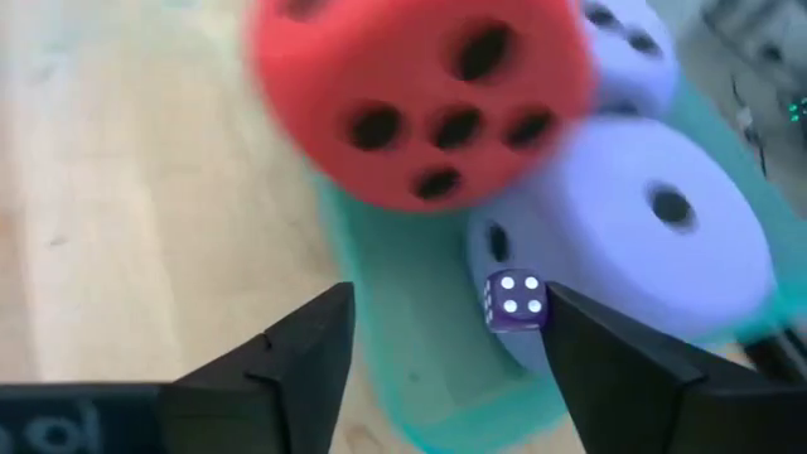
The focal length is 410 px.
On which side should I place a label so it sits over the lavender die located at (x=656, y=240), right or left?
right

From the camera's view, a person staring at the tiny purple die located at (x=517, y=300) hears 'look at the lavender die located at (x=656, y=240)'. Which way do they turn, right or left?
right

